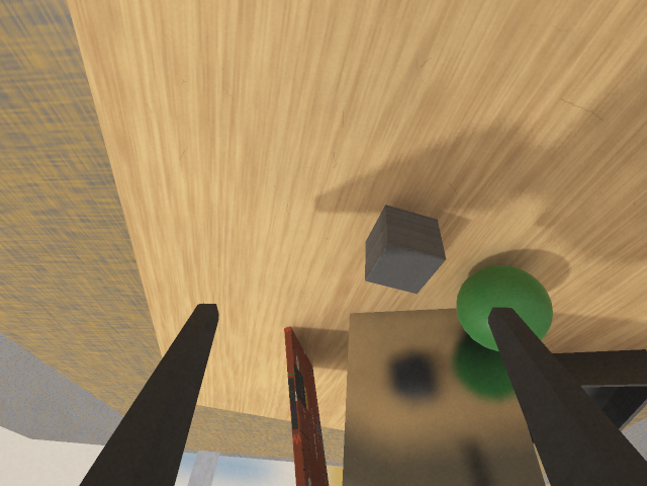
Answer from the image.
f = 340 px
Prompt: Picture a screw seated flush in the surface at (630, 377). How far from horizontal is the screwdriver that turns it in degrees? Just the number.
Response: 0

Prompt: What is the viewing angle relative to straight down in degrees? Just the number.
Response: 46

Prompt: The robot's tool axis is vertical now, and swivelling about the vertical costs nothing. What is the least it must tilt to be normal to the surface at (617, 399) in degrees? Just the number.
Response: 89

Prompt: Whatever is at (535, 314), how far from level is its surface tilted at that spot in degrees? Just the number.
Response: 51

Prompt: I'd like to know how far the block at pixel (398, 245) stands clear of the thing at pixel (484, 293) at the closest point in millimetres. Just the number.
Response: 24

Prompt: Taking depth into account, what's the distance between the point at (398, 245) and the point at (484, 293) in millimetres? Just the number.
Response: 49

